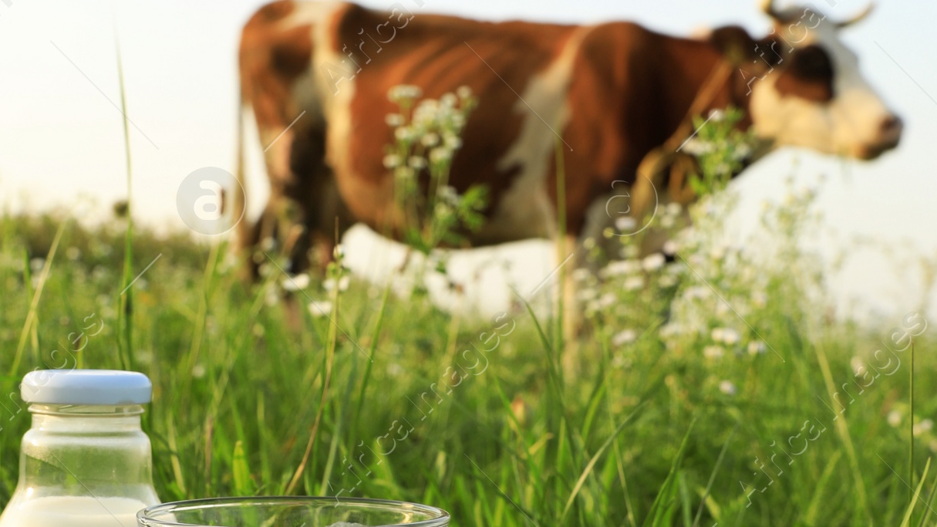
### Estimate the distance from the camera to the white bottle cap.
~51.6 cm

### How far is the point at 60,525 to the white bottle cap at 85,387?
~5.0 cm

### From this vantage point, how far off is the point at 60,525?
~53.3 cm

